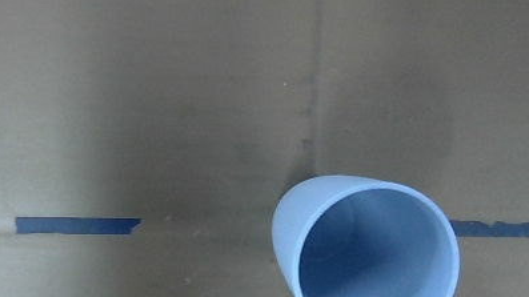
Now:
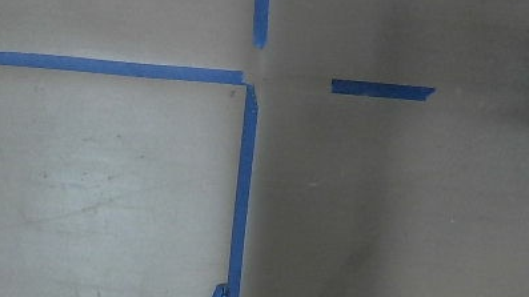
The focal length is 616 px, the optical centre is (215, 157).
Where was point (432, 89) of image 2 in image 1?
[137, 220]
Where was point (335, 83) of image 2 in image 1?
[19, 221]
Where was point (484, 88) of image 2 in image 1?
[196, 214]
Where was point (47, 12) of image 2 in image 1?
out of view
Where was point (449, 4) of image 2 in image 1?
[142, 122]
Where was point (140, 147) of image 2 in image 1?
out of view
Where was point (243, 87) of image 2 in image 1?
out of view
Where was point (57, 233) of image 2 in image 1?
out of view
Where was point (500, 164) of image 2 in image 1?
out of view
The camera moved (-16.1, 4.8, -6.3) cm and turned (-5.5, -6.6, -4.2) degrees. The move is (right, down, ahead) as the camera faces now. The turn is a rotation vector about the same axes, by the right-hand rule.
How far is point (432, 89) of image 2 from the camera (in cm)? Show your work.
In image 1: (137, 220)
Lens distortion: small
Without the rotation = (137, 220) rotated by (5.5, 6.6, 4.2) degrees = (206, 157)
Disparity in x = 206 - 432 = -226 px
Pixels from centre = 206 - 215 = -9 px
Depth = (focal length * move right - pixels from centre * move ahead) / disparity = (616 * (-16.1) - (-9) * (-6.3)) / (-226) = (-9917.6 - 56.7) / (-226) = -9974.3 / (-226) = 44.1 cm
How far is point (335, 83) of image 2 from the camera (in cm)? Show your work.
In image 1: (19, 221)
Lens distortion: small
Without the rotation = (19, 221) rotated by (5.5, 6.6, 4.2) degrees = (93, 149)
Disparity in x = 93 - 335 = -242 px
Pixels from centre = 93 - 215 = -122 px
Depth = (focal length * move right - pixels from centre * move ahead) / disparity = (616 * (-16.1) - (-122) * (-6.3)) / (-242) = (-9917.6 - 768.6) / (-242) = -10686.2 / (-242) = 44.2 cm
